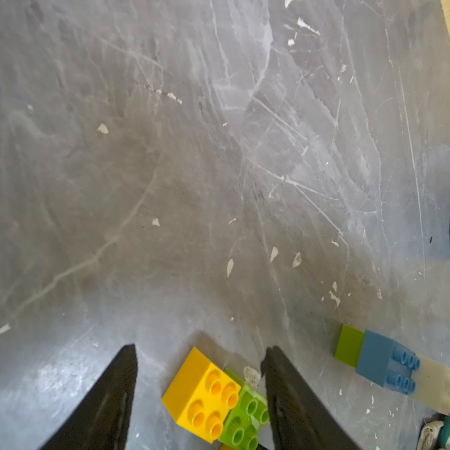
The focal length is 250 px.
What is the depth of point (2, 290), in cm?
10.1
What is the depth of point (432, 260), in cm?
39.4
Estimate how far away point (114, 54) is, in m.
0.12
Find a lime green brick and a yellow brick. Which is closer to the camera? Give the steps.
Lime green brick: pixel (350, 335), depth ≈ 24.0 cm
Yellow brick: pixel (200, 396), depth ≈ 13.4 cm
Comparison: 13.4 < 24.0
Answer: yellow brick
